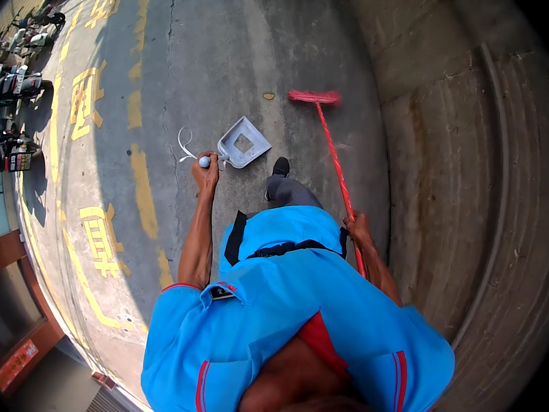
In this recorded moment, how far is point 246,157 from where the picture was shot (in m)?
1.27

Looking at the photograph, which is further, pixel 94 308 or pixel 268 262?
pixel 94 308

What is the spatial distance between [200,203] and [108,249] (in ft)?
4.94

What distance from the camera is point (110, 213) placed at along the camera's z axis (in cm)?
129.1

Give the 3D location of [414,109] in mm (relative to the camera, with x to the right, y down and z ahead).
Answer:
(813, -537, 918)

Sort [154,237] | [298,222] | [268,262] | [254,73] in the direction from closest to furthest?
[268,262] < [298,222] < [254,73] < [154,237]

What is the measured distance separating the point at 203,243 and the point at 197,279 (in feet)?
0.28

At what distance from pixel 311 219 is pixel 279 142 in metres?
0.87

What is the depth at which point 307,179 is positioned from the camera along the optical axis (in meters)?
1.34

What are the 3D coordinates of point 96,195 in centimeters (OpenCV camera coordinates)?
(-139.6, -7.5, 121.9)

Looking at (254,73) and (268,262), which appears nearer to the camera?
(268,262)

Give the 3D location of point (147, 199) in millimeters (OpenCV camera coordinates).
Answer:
(-885, -42, 1287)

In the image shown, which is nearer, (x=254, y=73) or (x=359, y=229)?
(x=359, y=229)

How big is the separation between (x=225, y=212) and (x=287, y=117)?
2.443 feet

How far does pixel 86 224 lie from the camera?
1280mm

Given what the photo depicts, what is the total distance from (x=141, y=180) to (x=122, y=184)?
0.615 feet

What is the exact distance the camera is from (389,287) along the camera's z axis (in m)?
0.42

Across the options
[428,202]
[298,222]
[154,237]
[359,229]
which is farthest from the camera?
[154,237]

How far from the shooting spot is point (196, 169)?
1.727 ft

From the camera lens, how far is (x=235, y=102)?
4.008ft

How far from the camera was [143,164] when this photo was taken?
124.1 centimetres

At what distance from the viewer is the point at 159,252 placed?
4.424 ft

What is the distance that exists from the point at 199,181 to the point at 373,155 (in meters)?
1.22
